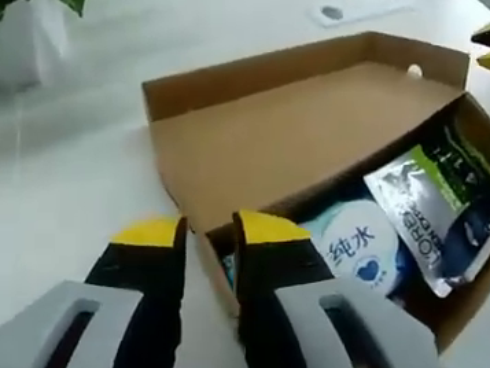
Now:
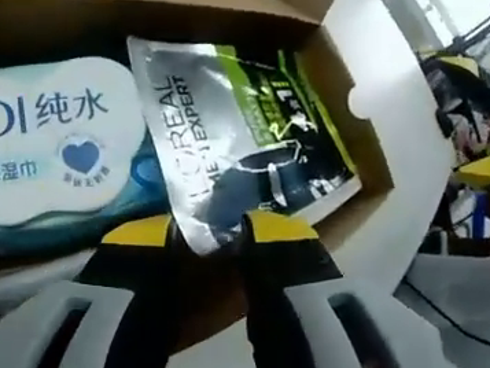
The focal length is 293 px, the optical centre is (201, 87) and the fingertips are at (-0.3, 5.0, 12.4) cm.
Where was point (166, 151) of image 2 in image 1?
[413, 244]
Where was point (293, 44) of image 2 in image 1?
[451, 115]
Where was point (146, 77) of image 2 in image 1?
[386, 202]
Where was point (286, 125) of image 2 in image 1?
[464, 187]
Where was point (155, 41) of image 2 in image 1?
[378, 170]
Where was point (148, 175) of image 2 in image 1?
[402, 262]
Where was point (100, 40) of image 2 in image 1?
[346, 184]
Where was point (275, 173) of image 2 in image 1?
[468, 227]
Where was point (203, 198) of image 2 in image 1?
[437, 262]
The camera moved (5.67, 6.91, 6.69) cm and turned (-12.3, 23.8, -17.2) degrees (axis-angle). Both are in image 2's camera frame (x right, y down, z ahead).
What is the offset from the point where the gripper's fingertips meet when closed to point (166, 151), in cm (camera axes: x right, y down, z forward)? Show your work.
Same point in image 1: (413, 244)
Lens distortion: too large to triangulate
Estimated depth ≈ 13.2 cm
Right of the camera = (x − centre x) × depth ÷ focal length = (166 − 201) × 13.2 ÷ 293 = -1.6 cm
Down from the camera = (y − centre y) × depth ÷ focal length = (151 − 87) × 13.2 ÷ 293 = 2.9 cm
Offset = (right, down, depth) − fingertips = (-1.6, 2.9, 13.2) − (-0.3, 5.0, 12.4) = (-1.3, -2.1, 0.8) cm
Would the fingertips close on that exact spot? no
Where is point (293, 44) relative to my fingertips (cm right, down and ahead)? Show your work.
Same point in image 1: (451, 115)
Lens distortion: too large to triangulate
Estimated depth ≈ 24.1 cm
Right of the camera ≈ 7.9 cm
Down from the camera ≈ -3.7 cm
Offset = (right, down, depth) − fingertips = (7.9, -3.7, 24.1) − (-0.3, 5.0, 12.4) = (8.2, -8.7, 11.7) cm
Would the fingertips close on that exact spot? no
